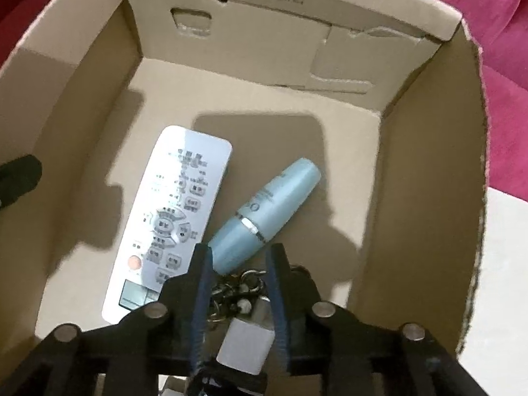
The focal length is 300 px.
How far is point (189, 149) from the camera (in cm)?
18.1
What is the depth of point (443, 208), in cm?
10.8
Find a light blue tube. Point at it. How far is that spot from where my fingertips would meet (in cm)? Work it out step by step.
Where the fingertips would meet: at (243, 255), depth ≈ 12.9 cm
Light blue tube: at (263, 216), depth ≈ 16.9 cm
Ahead = object depth − fingertip depth = 16.9 − 12.9 = 4.0 cm
Right of the fingertips ≈ 1.1 cm
Down from the fingertips ≈ -1.2 cm
Distance = √(ahead² + right² + down²) = √(4.0² + 1.1² + (-1.2)²) = 4.3 cm
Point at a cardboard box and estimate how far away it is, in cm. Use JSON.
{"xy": [287, 55], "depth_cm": 18.9}
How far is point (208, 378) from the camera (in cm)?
13.3
